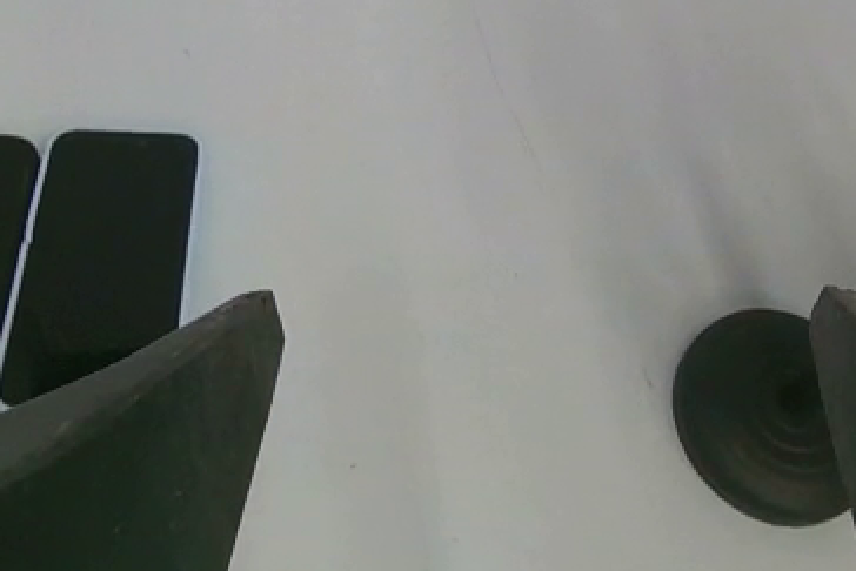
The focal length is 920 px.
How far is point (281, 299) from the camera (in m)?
0.444
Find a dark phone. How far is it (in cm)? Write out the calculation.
Position in the image: (99, 262)
Edge pixels: (26, 254), (182, 288)
Size in pixels = √((182 − 26)² + (288 − 254)²) = 160 px
Physical size ≈ 7.1 cm
Depth = focal length × physical size ÷ size in pixels = 920 × 7.1 ÷ 160 = 40.8 cm
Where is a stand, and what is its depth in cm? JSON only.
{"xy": [770, 414], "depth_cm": 45.8}
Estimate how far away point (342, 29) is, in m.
0.543
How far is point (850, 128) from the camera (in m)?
0.602
